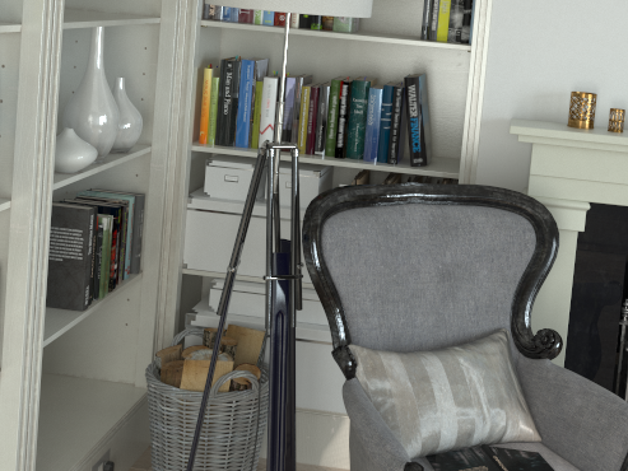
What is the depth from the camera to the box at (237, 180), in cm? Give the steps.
Opposite edges: (204, 181), (264, 181)
True size across the line of sight ≈ 20.4 cm
Apparent size = 264 - 204 = 60 px
Focal length ≈ 1130 px
Distance from the camera = focal length · true size / apparent size = 1130 · 20.4 / 60 = 384.2 cm
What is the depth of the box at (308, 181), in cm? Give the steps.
Opposite edges: (279, 184), (332, 184)
True size across the line of sight ≈ 17.7 cm
Apparent size = 332 - 279 = 53 px
Distance from the camera = focal length · true size / apparent size = 1130 · 17.7 / 53 = 377.4 cm
